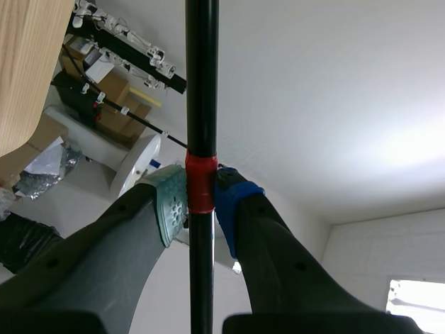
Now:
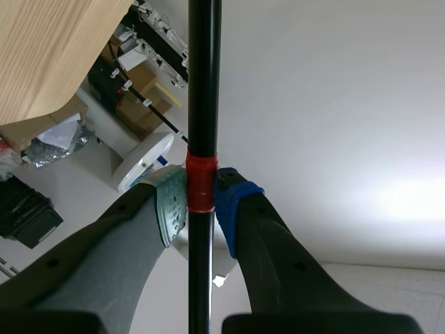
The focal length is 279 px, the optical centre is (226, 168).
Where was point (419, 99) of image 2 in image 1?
[391, 46]
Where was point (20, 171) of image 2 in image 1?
[17, 207]
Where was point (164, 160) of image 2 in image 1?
[156, 163]
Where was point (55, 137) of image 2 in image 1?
[43, 166]
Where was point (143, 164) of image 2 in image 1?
[137, 172]
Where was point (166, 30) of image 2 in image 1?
[126, 32]
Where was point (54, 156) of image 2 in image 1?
[47, 184]
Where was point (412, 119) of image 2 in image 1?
[389, 67]
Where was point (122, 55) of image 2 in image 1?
[88, 69]
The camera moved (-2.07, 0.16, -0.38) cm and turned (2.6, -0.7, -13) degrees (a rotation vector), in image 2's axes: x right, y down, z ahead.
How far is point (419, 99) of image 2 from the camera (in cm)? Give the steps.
Match in image 1: (391, 46)
Lens distortion: small
Without the rotation = (391, 46) rotated by (-2.6, 0.7, 13) degrees = (415, 100)
Parallax in x = 415 - 419 = -4 px, too small to triangulate
Estimated depth ≈ 108.9 cm
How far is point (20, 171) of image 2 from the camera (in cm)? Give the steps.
Match in image 1: (17, 207)
Lens distortion: small
Without the rotation = (17, 207) rotated by (-2.6, 0.7, 13) degrees = (17, 172)
Parallax in x = 17 - 20 = -3 px, too small to triangulate
Estimated depth ≈ 198.9 cm
